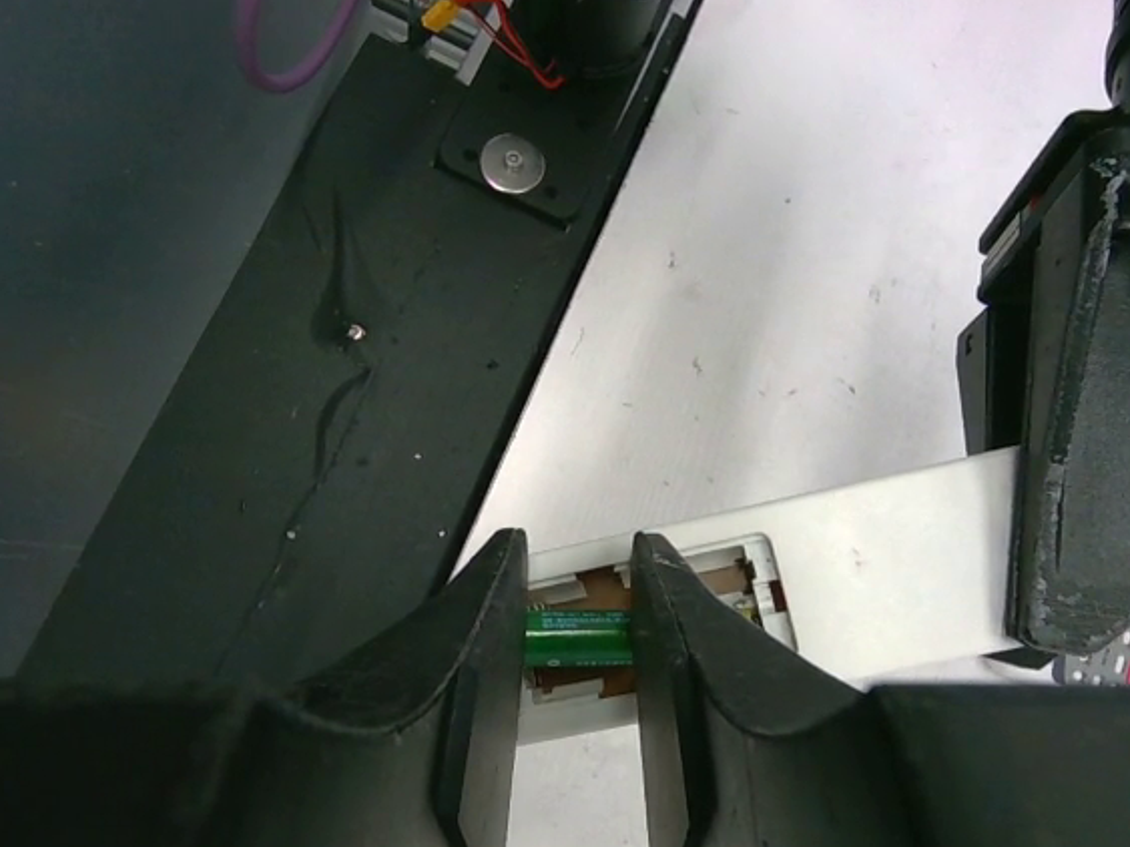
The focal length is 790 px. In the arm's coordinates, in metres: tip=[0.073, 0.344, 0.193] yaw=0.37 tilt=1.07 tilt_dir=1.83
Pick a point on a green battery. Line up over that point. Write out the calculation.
Green battery: pixel (565, 639)
Spot straight below the gripper: (577, 556)
Error right in the image ~ -0.003 m
Error up in the image ~ -0.016 m
Image right, in the arm's axes = (cos(yaw), sin(yaw)) = (cos(0.37), sin(0.37)) = (0.932, 0.362)
Image up, in the arm's axes = (-sin(yaw), cos(yaw)) = (-0.362, 0.932)
Move = error right * image right + error up * image up = -0.003 * (0.932, 0.362) + (-0.016) * (-0.362, 0.932) = (0.003, -0.016) m
Target = tip + move = (0.073, 0.344) + (0.003, -0.016) = (0.076, 0.328) m
Length of the move = sqrt(0.003**2 + (-0.016)**2) = 0.016 m
Lined up before moving (within 0.02 m)? 0.016 < 0.02, so yes
